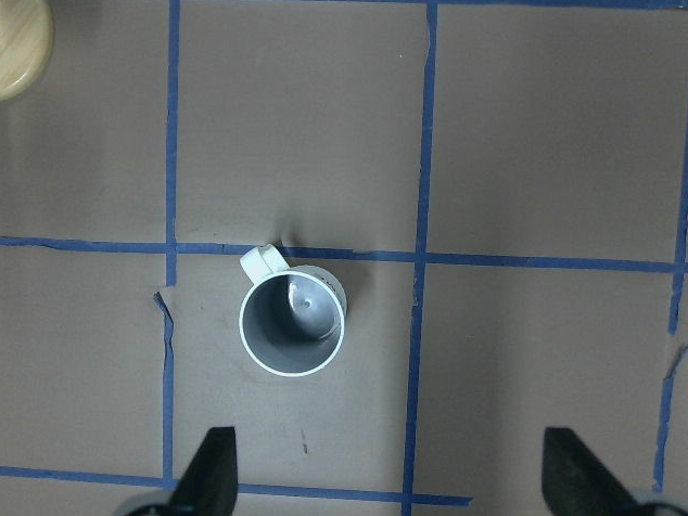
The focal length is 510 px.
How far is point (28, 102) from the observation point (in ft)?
1.561

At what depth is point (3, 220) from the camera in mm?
490

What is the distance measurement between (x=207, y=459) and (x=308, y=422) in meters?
0.387

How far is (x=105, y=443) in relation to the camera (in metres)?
0.509

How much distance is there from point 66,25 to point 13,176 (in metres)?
0.149

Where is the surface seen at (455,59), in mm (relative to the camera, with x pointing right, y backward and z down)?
(99, -449, -177)

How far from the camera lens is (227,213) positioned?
18.82 inches

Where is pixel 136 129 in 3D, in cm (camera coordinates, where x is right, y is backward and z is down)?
(-19.3, -47.4, -11.9)

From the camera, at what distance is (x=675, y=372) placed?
470mm

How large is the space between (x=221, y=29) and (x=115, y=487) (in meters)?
0.454

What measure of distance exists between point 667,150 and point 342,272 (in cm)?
31.3

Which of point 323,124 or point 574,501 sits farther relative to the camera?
point 323,124

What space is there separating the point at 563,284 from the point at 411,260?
0.142m

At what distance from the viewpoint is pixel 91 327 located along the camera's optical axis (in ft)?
1.631

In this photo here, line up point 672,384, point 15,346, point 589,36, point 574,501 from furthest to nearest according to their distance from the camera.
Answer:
point 15,346 → point 672,384 → point 589,36 → point 574,501

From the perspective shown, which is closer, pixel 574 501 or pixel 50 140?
pixel 574 501

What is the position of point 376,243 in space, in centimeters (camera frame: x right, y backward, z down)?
(3.0, -47.3, -1.4)

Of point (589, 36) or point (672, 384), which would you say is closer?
point (589, 36)

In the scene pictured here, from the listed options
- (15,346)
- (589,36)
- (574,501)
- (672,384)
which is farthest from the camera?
(15,346)

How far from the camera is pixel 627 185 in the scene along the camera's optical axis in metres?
0.453

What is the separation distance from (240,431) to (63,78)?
0.372 meters

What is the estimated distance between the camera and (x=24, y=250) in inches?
19.40

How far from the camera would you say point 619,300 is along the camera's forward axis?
46.6 cm
